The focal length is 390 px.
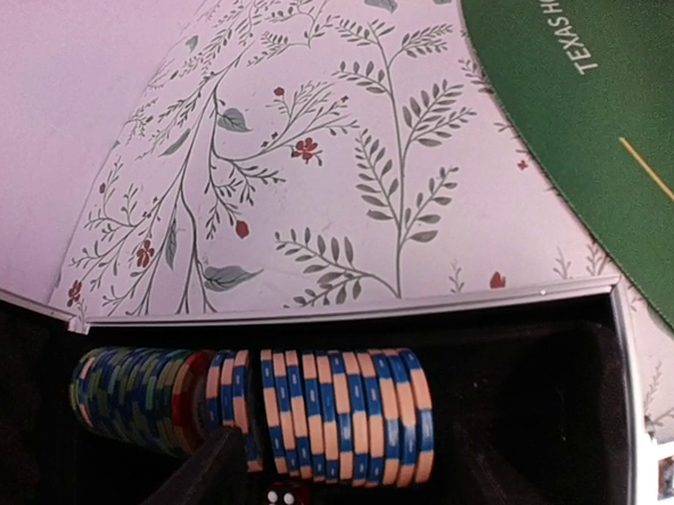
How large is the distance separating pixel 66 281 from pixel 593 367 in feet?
0.96

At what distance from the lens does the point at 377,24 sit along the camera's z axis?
0.20 meters

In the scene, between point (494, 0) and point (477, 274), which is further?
point (494, 0)

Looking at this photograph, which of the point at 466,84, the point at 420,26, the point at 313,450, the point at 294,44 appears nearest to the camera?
the point at 313,450

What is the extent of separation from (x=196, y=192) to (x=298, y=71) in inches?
3.51

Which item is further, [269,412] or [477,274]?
[477,274]

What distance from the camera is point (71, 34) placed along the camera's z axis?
208mm

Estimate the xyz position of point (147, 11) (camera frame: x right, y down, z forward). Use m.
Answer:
(-0.163, -0.205, 0.261)

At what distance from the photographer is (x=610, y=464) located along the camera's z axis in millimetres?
63

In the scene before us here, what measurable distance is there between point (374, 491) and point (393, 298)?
66mm

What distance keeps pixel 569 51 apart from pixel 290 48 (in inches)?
6.27

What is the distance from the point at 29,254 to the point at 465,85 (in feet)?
0.96

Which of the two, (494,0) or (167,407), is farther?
(494,0)

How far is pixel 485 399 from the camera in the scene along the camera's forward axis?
96 mm

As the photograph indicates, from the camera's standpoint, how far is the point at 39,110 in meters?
0.20

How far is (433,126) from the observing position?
6.13 inches

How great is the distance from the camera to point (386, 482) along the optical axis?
8.1 cm

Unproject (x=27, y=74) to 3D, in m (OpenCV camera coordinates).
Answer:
(-0.212, -0.121, 0.188)

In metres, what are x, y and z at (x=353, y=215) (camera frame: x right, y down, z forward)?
(0.007, -0.015, 0.155)

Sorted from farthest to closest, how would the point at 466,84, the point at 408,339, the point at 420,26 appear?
the point at 420,26 → the point at 466,84 → the point at 408,339

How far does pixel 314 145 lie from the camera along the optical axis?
177mm

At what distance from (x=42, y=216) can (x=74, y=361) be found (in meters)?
0.15

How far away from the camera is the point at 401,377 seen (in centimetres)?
8.7
